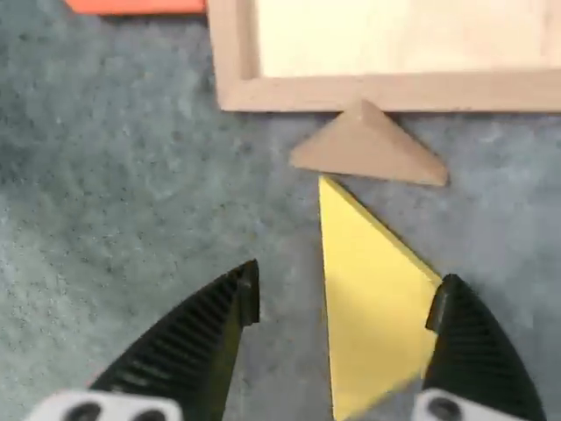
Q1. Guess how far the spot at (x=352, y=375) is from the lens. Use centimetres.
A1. 15.2 centimetres.

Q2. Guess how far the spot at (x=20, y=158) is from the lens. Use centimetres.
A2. 16.9 centimetres.

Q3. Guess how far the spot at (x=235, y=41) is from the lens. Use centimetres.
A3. 11.8 centimetres.

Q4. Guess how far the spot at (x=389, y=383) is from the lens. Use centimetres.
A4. 14.8 centimetres.

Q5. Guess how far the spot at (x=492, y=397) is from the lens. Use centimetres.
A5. 7.7 centimetres.

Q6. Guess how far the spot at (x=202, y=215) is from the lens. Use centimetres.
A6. 15.3 centimetres.

